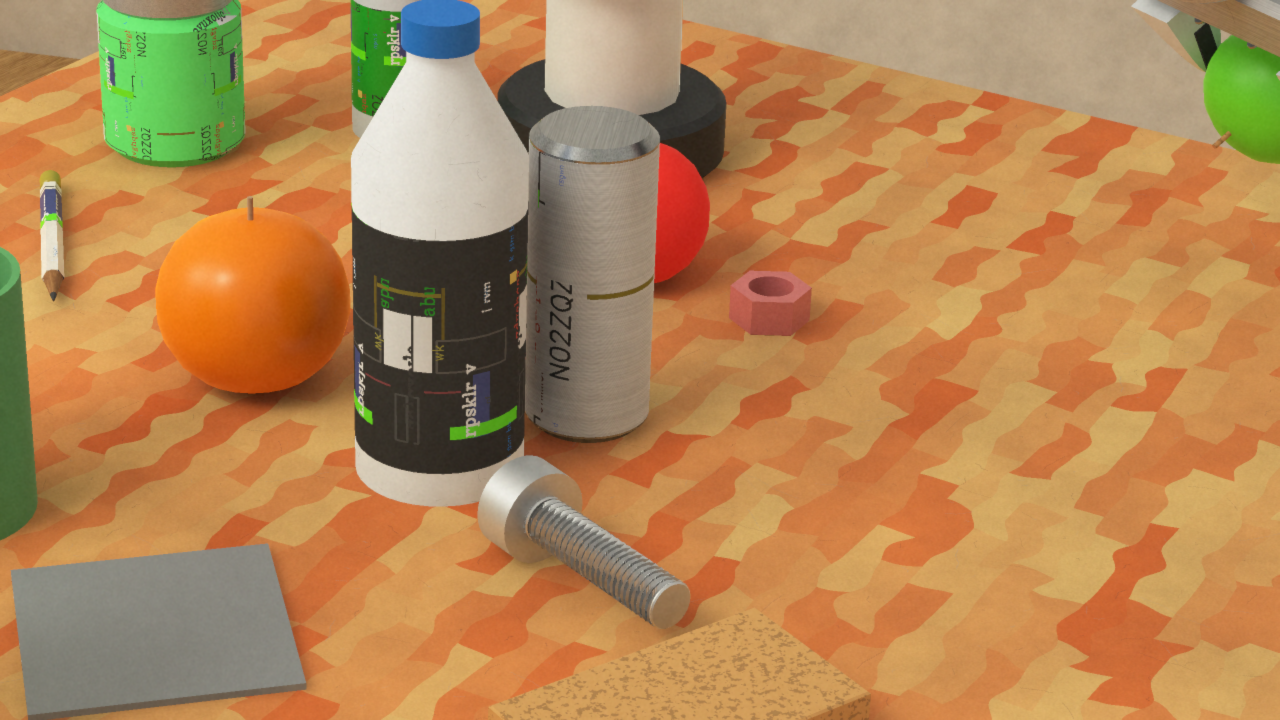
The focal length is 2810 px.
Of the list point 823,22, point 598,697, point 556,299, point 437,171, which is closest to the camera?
point 598,697

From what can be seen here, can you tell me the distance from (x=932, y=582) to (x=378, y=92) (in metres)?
0.481

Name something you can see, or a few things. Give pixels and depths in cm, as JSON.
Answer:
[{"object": "bottle", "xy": [439, 272], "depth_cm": 107.9}, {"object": "nut", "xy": [770, 303], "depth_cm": 126.4}]

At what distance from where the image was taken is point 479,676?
3.349 feet

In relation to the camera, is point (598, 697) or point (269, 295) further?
point (269, 295)

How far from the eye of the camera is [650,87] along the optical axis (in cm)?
140.2

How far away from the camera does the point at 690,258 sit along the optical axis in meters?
1.298

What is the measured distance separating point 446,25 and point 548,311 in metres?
0.148

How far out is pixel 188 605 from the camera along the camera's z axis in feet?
3.448

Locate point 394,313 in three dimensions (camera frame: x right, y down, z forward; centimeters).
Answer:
(-9.5, -1.8, 109.1)

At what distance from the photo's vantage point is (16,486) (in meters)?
1.092

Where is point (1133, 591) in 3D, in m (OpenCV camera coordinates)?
(0.191, 0.090, 1.088)

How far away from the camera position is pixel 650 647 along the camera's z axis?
1.004 meters

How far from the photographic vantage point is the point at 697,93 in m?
1.434

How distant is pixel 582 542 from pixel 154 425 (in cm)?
22.3

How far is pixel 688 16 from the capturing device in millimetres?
3536

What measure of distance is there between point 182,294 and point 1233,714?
1.508ft

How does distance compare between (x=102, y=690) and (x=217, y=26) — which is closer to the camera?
(x=102, y=690)
